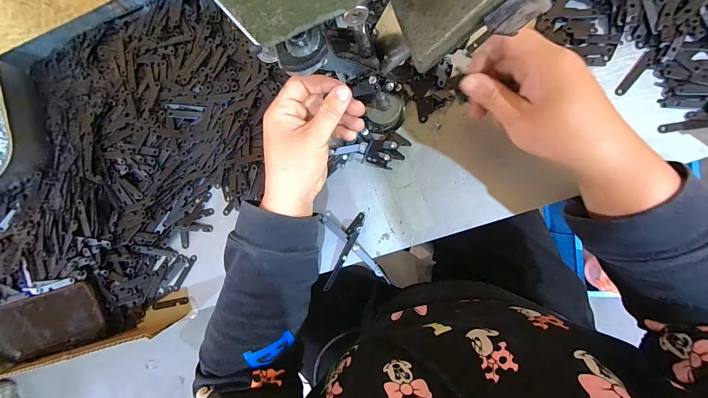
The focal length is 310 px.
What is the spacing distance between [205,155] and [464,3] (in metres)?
0.326

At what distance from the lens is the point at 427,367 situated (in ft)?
0.942

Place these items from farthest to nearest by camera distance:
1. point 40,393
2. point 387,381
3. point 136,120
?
point 40,393 > point 136,120 > point 387,381

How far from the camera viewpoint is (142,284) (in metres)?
0.394

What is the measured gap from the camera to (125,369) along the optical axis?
1.377 m

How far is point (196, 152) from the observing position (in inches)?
14.69

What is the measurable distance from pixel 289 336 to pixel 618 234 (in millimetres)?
305

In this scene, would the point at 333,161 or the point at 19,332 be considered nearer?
the point at 333,161

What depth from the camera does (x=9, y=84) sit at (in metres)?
0.379

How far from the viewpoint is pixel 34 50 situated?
0.415 metres

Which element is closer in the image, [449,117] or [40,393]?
[449,117]

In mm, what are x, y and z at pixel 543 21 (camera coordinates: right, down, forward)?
(192, -179, 311)

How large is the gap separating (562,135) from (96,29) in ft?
1.772

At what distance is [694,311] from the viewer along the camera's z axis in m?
0.229

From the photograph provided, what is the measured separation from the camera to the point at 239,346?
292 mm

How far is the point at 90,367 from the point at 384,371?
175.3 cm

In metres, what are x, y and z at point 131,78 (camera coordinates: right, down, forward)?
(-0.277, -0.150, 0.383)

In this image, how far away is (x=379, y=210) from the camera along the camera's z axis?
0.340 meters

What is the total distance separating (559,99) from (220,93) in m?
0.346

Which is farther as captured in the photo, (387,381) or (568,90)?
(387,381)

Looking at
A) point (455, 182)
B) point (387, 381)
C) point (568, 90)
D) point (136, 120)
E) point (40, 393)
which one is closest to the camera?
point (568, 90)

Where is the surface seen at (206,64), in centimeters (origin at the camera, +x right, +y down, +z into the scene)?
(-17.9, -16.2, 37.2)

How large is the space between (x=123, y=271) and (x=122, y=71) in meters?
0.252
